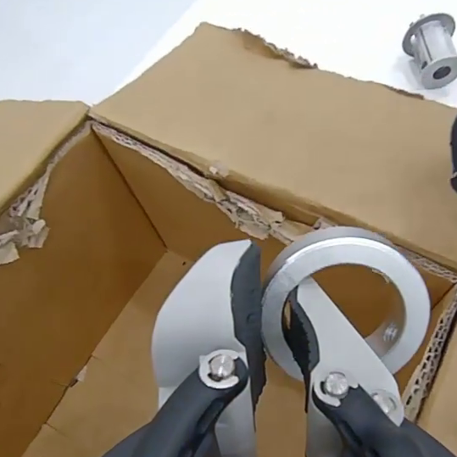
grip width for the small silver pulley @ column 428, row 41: 47 mm
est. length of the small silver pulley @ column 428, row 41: 76 mm
